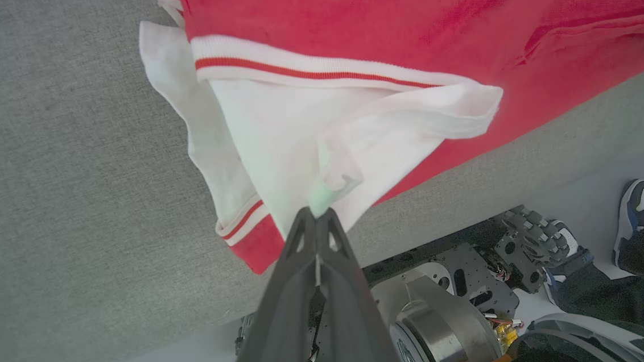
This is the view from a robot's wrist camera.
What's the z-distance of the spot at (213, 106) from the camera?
Approx. 153 millimetres.

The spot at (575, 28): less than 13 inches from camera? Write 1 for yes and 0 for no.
1

